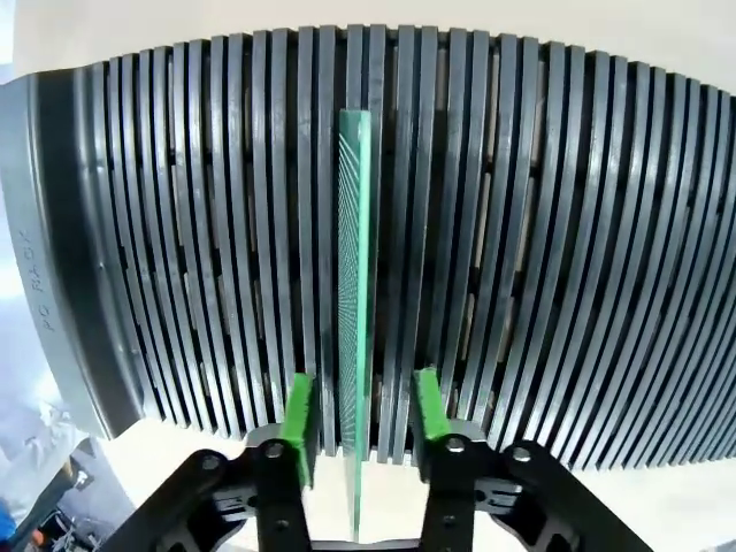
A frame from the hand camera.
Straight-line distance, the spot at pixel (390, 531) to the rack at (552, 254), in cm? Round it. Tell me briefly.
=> Approximately 20 cm.
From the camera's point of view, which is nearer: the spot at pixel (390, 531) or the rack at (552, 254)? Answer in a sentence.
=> The rack at (552, 254) is the nearer one.
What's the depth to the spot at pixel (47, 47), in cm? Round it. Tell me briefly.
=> Looks like 14 cm.
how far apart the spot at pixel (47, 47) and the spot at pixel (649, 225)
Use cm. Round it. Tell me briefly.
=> Looks like 28 cm.
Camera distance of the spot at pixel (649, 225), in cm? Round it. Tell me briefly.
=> Depth: 12 cm.
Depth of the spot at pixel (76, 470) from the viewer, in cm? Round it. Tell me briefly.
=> Close to 188 cm.
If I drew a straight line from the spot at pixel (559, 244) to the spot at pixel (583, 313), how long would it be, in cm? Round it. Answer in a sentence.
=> That's roughly 3 cm.
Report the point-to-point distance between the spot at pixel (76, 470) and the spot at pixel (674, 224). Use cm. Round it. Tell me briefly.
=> Best guess: 281 cm.
